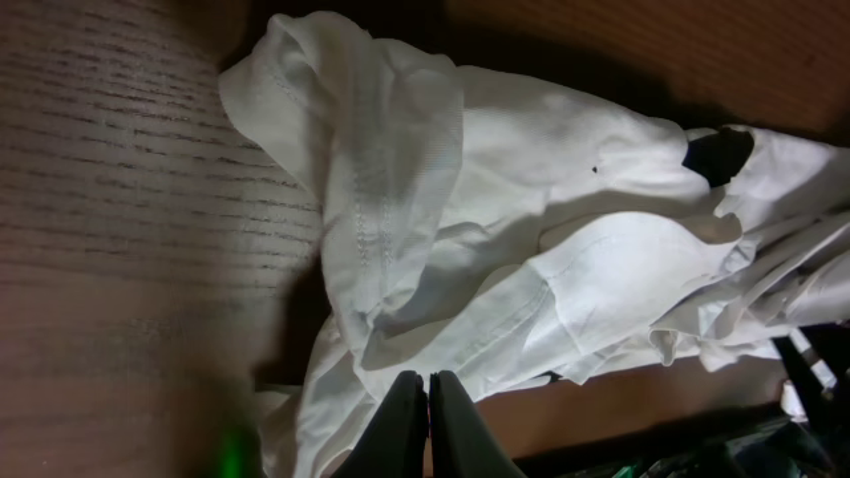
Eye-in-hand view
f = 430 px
Looking at the image, how far left or right of the fingertips is the white cloth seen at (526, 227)? No need to be exact. Reply in plain English.

Estimate: 4 cm to the right.

After going 16 cm forward, am I still short of the white cloth? Write 1 for yes and 0 for no.

0

